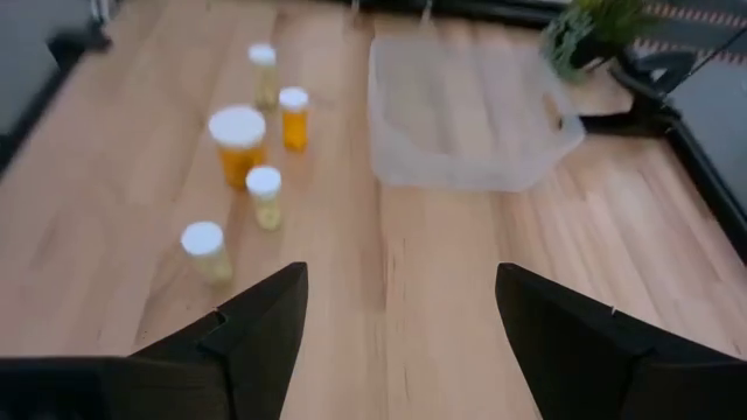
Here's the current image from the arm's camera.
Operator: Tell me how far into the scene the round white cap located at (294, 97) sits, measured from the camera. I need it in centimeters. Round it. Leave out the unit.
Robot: 35
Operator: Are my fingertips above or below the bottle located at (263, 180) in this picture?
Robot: below
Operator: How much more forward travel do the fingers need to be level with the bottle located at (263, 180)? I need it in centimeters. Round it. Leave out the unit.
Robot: 18
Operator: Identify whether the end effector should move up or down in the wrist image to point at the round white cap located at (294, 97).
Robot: up
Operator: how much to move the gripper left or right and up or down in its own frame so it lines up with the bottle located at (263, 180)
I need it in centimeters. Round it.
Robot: 9 left, 2 down
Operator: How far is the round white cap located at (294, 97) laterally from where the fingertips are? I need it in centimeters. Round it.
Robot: 8 left
